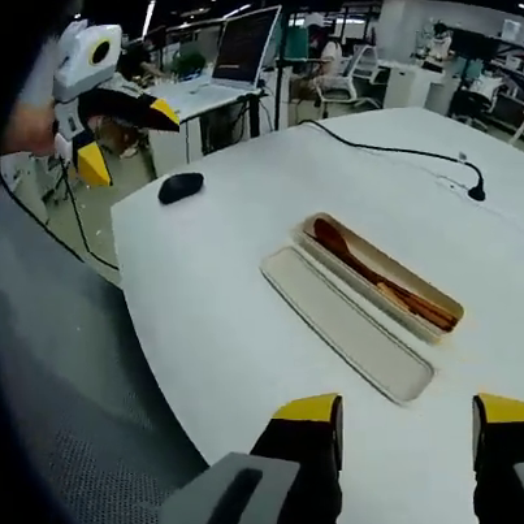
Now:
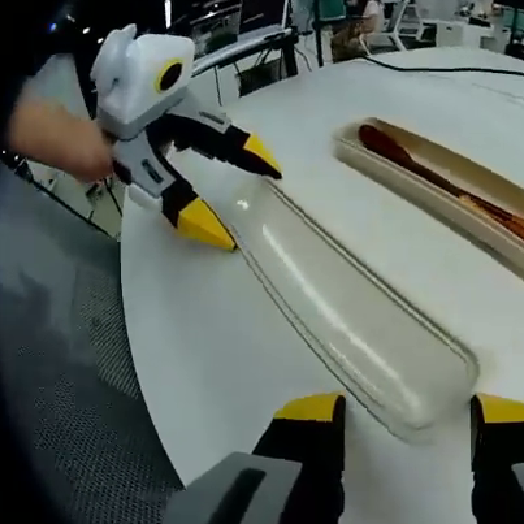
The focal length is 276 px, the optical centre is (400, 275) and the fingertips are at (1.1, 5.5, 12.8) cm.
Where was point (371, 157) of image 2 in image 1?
[320, 250]
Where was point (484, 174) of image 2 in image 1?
[396, 266]
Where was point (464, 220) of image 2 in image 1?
[379, 299]
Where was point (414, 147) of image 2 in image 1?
[352, 241]
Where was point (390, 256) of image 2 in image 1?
[333, 322]
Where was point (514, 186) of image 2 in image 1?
[414, 276]
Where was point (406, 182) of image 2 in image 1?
[344, 271]
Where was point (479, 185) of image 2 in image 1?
[393, 272]
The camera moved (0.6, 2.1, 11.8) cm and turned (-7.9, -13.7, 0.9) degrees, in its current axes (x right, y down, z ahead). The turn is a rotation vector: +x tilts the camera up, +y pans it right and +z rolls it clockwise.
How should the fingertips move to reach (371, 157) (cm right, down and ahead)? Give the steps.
In image 1: (320, 250)
Lens distortion: too large to triangulate
Estimated depth: about 21.1 cm
Right of the camera: about -2.4 cm
Down from the camera: about -9.7 cm
From the fingertips = (right, down, depth) - fingertips = (-2.4, -9.7, 21.1) - (1.1, 5.5, 12.8) = (-3.5, -15.2, 8.3) cm
Would closing now pinch that exact spot? no
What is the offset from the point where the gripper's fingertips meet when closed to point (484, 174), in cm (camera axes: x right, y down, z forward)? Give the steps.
In image 1: (396, 266)
Lens distortion: too large to triangulate
Estimated depth: about 19.5 cm
Right of the camera: about 6.4 cm
Down from the camera: about -7.8 cm
From the fingertips = (right, down, depth) - fingertips = (6.4, -7.8, 19.5) - (1.1, 5.5, 12.8) = (5.3, -13.3, 6.7) cm
Would closing now pinch that exact spot? no
